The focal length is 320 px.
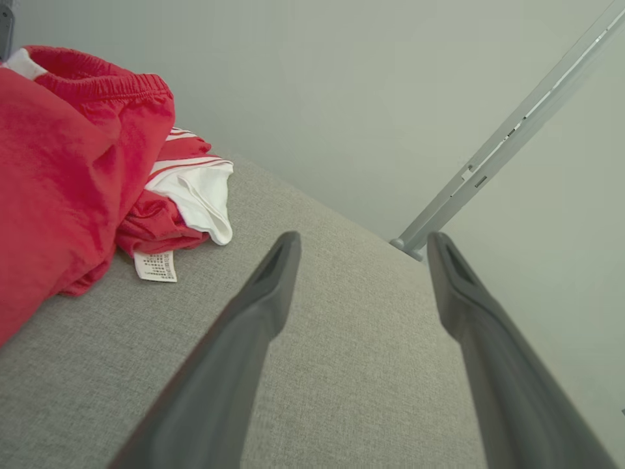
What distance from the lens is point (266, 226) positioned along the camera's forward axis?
345 mm

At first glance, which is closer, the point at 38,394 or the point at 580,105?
the point at 38,394

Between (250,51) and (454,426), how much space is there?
2.258 ft

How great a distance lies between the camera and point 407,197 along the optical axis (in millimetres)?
759

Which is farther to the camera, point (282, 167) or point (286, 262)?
point (282, 167)

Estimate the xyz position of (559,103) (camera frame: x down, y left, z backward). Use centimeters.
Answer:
(-27.8, -52.0, -59.6)

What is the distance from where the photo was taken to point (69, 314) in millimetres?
197

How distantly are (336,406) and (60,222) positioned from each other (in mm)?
208

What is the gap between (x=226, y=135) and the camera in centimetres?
73.1

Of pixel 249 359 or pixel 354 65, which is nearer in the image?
pixel 249 359

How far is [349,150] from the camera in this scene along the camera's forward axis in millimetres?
713

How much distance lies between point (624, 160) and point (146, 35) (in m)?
1.070

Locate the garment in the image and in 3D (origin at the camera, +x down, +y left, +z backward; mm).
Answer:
[34, 176], at (-31, 148, -183)

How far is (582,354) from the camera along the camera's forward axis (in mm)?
964

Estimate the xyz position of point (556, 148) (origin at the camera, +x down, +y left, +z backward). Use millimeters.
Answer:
(-196, -554, -651)

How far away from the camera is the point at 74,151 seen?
0.611ft

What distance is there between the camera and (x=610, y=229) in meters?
0.729

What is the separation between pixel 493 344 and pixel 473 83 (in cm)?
69.5
